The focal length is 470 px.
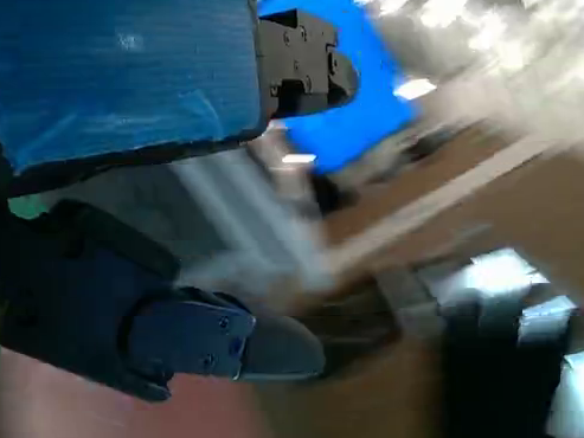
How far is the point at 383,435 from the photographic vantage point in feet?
7.96

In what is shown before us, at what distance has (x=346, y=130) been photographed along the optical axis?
147.1 cm

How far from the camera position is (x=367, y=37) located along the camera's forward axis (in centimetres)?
131.2

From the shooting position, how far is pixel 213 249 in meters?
1.23

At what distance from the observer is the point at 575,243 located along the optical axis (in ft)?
9.06

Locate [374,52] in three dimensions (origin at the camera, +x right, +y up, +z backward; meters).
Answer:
(0.239, 0.483, -1.345)

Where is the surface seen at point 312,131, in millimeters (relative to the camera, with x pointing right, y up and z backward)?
(61, 270, -1439)

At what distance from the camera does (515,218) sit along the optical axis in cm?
319.8

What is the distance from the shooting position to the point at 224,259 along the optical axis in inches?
49.50

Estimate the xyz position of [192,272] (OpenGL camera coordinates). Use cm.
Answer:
(-27.3, -14.7, -126.6)

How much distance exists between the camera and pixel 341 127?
1459 mm

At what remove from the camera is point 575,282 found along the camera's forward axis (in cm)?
252.9
